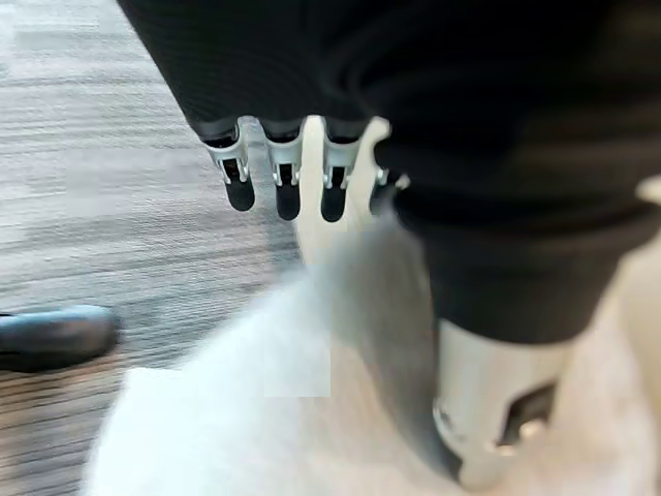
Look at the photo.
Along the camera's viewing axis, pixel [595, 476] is 5.1 in out.
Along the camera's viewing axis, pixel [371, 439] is 4.7 in out.
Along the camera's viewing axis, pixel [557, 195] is 2.6 in out.
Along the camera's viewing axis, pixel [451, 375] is 2.8 in out.
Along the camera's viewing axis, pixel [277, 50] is 2.7 in out.
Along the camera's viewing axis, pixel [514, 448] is 5.1 in out.
